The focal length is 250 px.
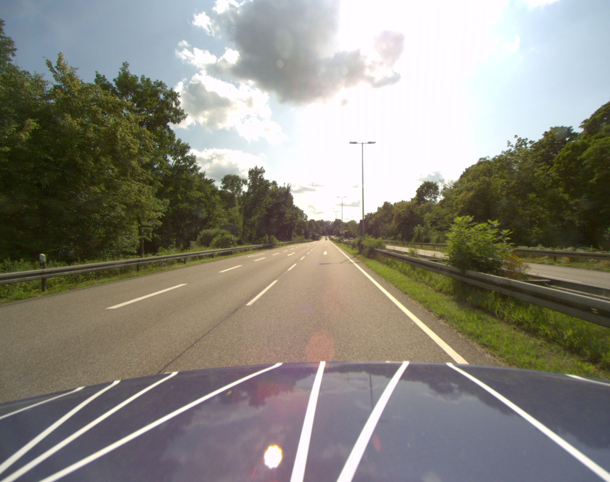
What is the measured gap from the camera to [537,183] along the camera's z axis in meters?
25.4

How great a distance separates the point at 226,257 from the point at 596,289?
2261 centimetres

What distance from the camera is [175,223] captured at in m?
38.6

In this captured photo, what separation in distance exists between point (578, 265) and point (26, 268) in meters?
24.2

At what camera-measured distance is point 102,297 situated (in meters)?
8.42

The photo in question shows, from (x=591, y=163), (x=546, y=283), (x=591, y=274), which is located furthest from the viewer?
(x=591, y=163)

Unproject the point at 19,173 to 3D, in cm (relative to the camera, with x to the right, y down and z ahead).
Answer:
(-1094, -260, 1036)

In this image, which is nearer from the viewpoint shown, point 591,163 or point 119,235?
point 119,235

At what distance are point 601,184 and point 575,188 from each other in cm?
312

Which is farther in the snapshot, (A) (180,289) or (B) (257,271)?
(B) (257,271)

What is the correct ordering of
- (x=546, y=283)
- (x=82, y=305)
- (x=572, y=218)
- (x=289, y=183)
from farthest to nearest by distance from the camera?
(x=289, y=183), (x=572, y=218), (x=546, y=283), (x=82, y=305)

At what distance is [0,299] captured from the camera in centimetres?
821

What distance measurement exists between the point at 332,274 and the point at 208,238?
24710 mm

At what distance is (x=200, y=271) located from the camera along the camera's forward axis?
14.3 m

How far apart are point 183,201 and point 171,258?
3204 centimetres

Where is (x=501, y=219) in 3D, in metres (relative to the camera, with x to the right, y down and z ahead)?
(18.39, -1.98, 21.56)

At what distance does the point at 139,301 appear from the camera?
25.2ft

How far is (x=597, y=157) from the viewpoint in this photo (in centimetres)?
2211

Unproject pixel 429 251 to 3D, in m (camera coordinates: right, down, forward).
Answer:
(14.27, 1.22, 26.96)

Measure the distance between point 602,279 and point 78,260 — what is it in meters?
24.1

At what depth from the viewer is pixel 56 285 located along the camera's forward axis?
997 cm

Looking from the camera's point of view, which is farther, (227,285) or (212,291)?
(227,285)

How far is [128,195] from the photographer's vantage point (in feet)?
49.3
